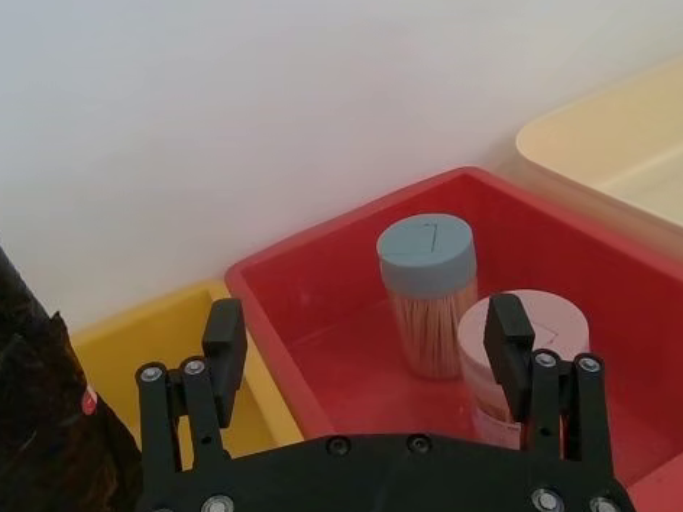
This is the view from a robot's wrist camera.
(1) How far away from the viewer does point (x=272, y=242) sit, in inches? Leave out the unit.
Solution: 14.6
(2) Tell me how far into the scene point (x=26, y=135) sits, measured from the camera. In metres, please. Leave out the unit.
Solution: 0.283
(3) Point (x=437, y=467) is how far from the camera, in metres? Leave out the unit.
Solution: 0.112
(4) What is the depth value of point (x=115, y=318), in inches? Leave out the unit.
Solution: 13.1
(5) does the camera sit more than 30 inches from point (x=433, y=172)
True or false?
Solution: false
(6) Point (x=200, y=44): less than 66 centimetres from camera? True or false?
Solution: true
